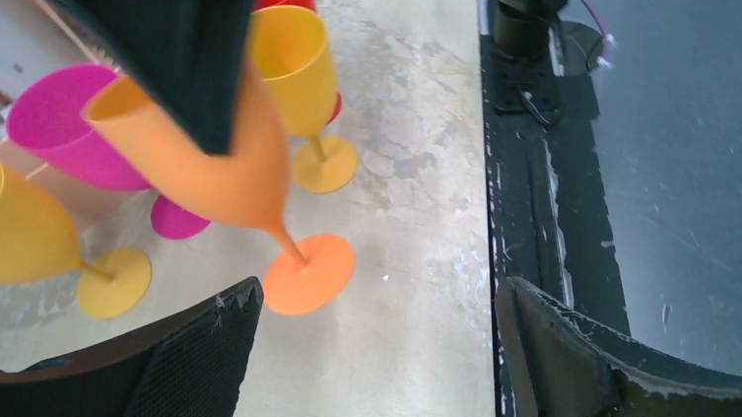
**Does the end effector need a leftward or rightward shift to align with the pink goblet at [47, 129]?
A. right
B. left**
B.

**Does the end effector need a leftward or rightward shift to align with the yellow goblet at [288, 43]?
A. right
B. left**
B.

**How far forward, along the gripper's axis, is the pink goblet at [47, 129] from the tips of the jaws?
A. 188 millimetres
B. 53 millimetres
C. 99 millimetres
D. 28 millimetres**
A.

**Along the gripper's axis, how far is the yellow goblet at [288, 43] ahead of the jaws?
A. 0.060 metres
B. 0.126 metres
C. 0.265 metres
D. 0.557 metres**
C.

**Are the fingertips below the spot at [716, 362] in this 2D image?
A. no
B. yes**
A.

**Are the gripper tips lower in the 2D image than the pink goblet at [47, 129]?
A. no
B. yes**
B.

